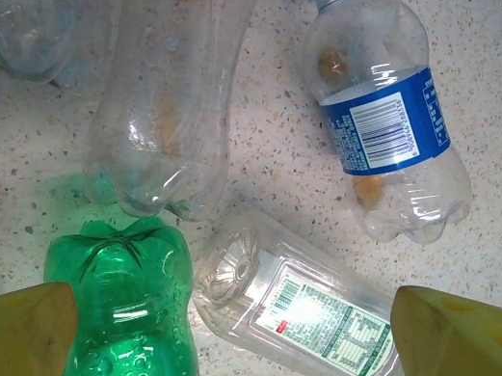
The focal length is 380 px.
<question>Imagine someone sliding the plastic bottle @ [365, 59] over to the green bottle @ [129, 276]. Right or left, in the image?</question>
<answer>left</answer>
<question>Considering only the vertical axis of the image, is the green bottle @ [129, 276] down or up from the plastic bottle @ [365, 59]?</question>
<answer>down</answer>
